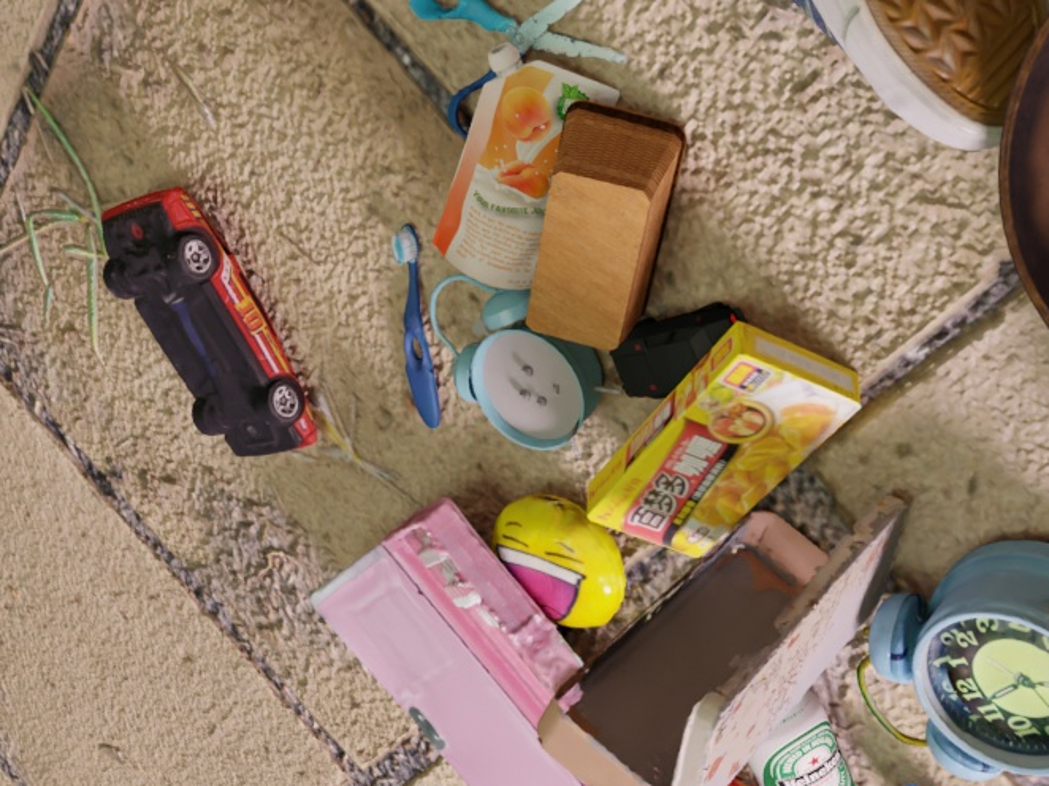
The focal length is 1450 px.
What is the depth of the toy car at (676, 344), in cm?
76.8
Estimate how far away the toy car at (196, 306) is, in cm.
94.9
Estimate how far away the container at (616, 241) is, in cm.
73.2
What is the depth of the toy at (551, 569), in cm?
89.0
